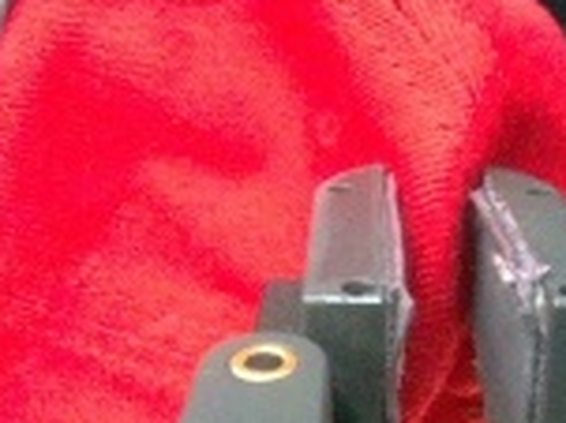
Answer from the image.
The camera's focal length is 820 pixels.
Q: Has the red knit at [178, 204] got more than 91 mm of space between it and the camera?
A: Yes.
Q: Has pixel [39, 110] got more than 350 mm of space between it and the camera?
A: No.
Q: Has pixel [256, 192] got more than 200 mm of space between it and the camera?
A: No.
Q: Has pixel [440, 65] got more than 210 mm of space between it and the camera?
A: No.
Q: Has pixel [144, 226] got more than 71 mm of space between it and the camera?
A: Yes.
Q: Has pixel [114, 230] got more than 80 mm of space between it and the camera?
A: Yes.
